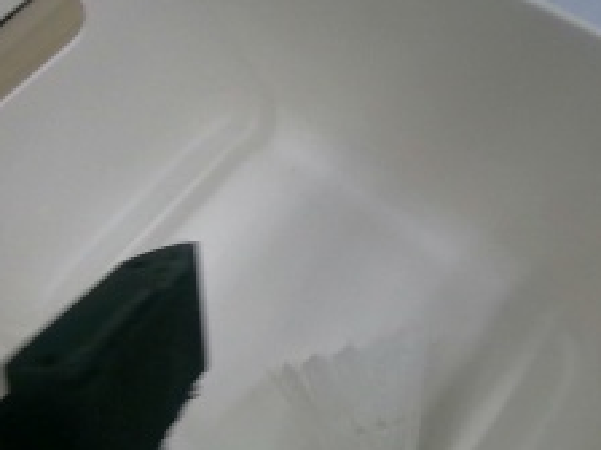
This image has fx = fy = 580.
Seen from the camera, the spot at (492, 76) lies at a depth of 16.6 cm.
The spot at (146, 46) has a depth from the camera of 27.6 cm.
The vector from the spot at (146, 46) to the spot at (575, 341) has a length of 22.9 cm.
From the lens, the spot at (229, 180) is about 31.4 cm away.
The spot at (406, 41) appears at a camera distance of 18.6 cm.
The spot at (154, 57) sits 28.1 cm from the camera.
